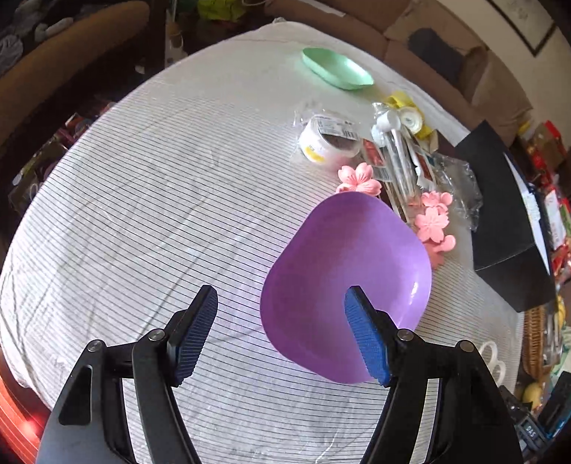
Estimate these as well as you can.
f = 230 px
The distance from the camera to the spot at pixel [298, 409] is 13.1 centimetres.
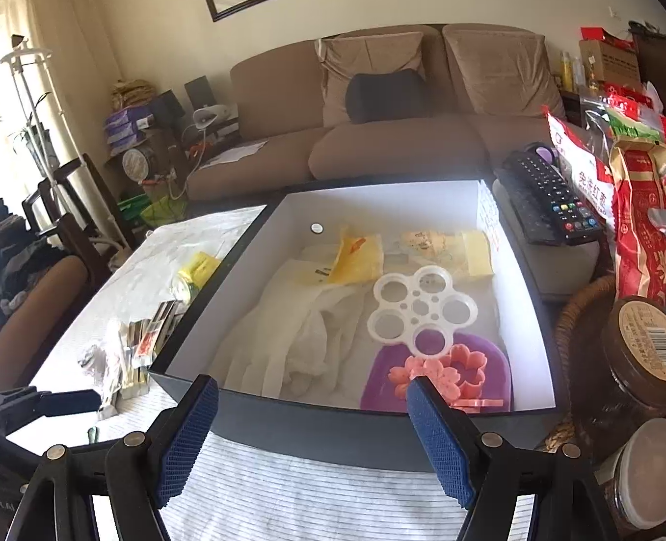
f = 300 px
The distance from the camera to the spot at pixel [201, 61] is 144.5 centimetres.
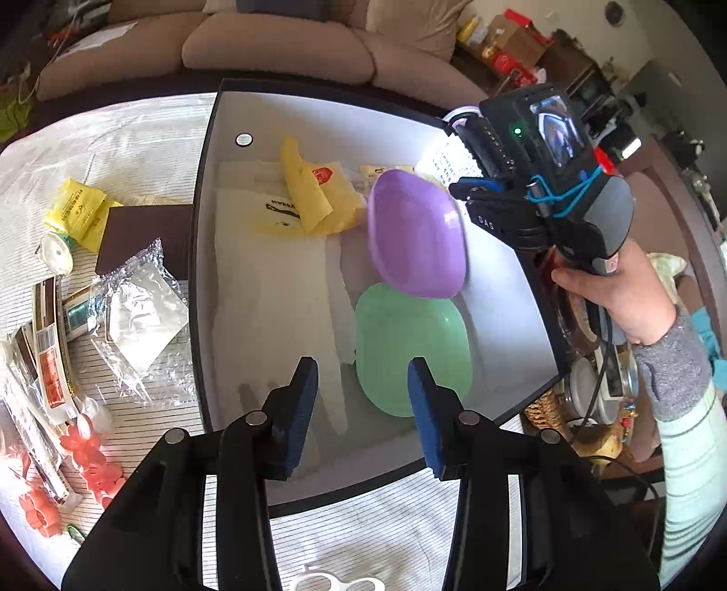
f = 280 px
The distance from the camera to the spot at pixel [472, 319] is 30.3 centimetres.
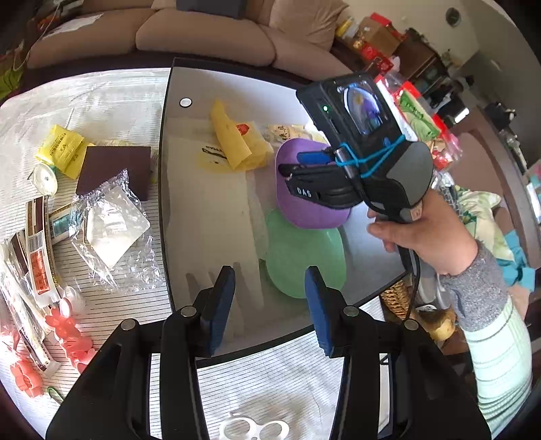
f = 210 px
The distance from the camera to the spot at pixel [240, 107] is 30.7 centimetres.
